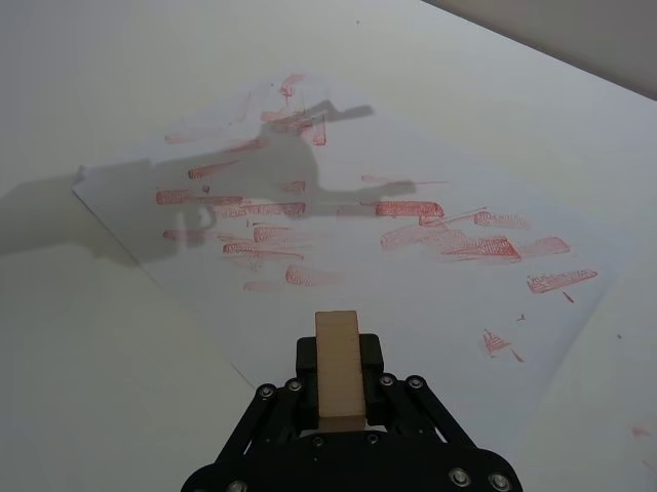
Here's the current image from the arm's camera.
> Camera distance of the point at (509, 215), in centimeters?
Roughly 25.4 cm
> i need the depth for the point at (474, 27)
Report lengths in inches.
Roughly 14.4 in
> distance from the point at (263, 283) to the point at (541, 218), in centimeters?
Roughly 17.7 cm
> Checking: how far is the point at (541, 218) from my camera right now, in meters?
Roughly 0.251 m
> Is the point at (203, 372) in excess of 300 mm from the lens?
No
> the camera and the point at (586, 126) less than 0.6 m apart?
Yes
